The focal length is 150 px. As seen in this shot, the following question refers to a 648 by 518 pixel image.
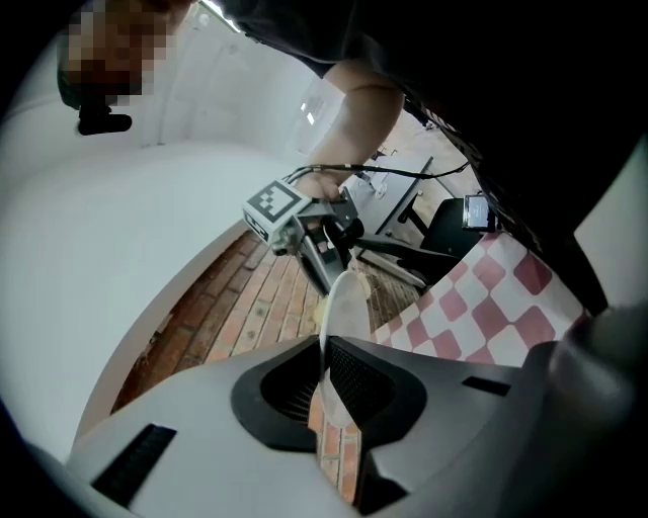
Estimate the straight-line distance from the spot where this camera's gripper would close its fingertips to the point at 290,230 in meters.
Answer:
0.134

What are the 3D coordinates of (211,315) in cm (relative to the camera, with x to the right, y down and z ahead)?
(-33.8, 16.8, 39.0)

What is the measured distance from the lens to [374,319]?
2.311 feet

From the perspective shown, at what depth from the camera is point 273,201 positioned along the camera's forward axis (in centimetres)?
18.0

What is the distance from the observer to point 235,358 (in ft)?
0.217

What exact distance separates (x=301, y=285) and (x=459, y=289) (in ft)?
1.867

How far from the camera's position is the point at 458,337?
28.2cm

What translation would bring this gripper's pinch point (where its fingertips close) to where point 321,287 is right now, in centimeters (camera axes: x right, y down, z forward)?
(-1.0, -1.1, 12.1)

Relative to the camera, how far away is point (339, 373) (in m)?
0.090

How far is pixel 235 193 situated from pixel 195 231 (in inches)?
15.57

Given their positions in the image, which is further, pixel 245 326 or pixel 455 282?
pixel 245 326

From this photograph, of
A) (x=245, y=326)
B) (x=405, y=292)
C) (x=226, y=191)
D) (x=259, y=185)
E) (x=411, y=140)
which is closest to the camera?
(x=245, y=326)

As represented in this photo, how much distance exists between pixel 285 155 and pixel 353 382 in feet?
9.645

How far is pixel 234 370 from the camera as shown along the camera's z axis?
0.056 m

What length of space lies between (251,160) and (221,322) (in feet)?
5.469

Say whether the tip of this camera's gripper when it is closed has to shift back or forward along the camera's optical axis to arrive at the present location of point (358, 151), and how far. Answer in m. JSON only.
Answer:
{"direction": "forward", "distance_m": 0.101}

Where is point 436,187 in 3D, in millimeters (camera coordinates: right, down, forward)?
(1359, -866, 1477)

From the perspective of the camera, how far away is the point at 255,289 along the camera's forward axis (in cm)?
53.6

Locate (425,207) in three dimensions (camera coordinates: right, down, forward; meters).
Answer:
(1.199, -0.610, 1.538)

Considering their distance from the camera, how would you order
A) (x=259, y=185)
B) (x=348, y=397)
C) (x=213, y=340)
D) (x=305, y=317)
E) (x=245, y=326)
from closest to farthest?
(x=348, y=397), (x=213, y=340), (x=245, y=326), (x=305, y=317), (x=259, y=185)

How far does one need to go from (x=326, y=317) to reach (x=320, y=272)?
88 mm

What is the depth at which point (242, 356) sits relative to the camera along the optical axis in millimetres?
70

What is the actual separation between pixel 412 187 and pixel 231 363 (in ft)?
3.390

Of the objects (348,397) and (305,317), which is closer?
(348,397)

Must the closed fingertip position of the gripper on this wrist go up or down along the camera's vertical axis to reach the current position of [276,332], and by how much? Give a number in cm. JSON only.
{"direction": "down", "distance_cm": 18.1}

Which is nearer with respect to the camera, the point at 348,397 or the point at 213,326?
the point at 348,397

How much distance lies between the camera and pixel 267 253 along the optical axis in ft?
2.307
